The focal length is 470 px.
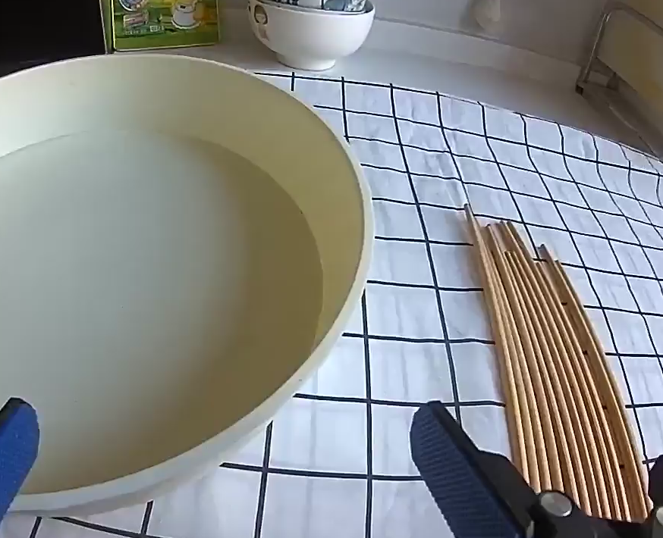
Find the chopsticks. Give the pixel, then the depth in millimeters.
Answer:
(551, 364), 253 millimeters

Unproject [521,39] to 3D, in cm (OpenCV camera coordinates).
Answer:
(28.4, -31.5, 56.1)

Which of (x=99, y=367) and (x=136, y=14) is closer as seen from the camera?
(x=99, y=367)

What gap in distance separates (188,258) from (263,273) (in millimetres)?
40

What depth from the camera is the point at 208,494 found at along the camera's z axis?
0.175m

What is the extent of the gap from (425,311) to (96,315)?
0.178 m

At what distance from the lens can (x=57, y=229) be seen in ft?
0.742

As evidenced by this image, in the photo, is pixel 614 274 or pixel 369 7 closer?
pixel 614 274

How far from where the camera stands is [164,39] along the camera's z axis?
460 millimetres

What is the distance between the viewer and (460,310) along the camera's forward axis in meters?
0.271

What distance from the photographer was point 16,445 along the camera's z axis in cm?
7.9

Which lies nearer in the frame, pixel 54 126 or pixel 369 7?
pixel 54 126

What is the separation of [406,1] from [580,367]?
474mm

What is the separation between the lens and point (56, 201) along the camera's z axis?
0.240m

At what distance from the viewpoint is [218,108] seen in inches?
11.12

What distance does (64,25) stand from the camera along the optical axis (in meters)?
0.390

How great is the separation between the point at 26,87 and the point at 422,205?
29.1 cm

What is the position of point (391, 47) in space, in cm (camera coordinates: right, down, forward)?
(8.9, -28.2, 55.1)
